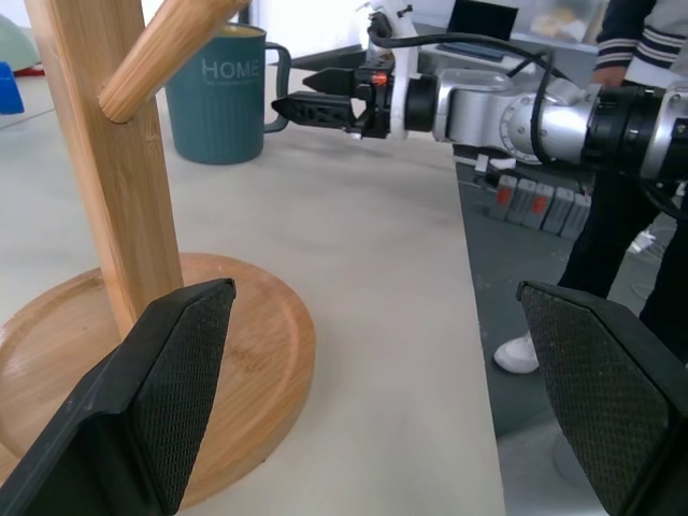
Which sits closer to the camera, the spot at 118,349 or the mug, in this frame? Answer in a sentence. The spot at 118,349 is the nearer one.
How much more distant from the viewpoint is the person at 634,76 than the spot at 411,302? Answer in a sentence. I'd say 0.541 m.
